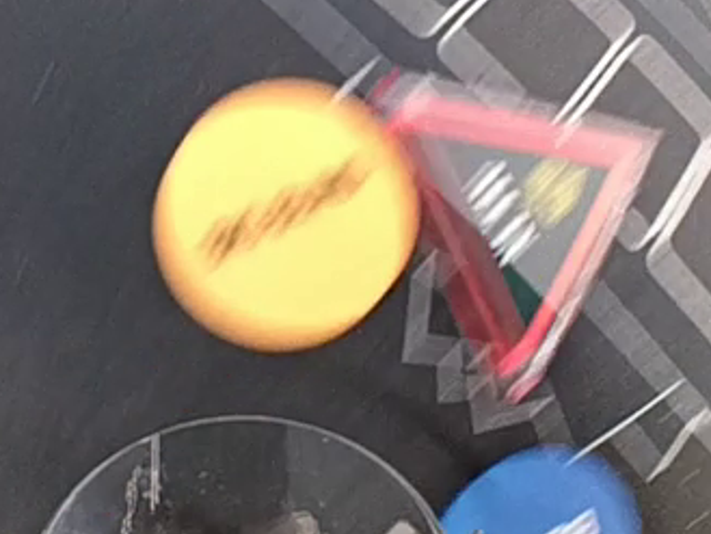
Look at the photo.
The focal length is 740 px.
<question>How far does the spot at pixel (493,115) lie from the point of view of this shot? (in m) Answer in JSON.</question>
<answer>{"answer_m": 0.159}</answer>
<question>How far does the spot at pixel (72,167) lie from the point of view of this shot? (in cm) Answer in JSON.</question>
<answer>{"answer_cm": 13.3}</answer>
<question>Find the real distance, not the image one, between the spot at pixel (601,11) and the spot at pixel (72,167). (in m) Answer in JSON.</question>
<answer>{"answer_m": 0.138}</answer>
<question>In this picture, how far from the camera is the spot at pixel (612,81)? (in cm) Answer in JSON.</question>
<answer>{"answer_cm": 17.4}</answer>
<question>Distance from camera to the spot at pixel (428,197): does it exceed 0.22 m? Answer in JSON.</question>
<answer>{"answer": false}</answer>
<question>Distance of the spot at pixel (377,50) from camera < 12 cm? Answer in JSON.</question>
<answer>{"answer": false}</answer>
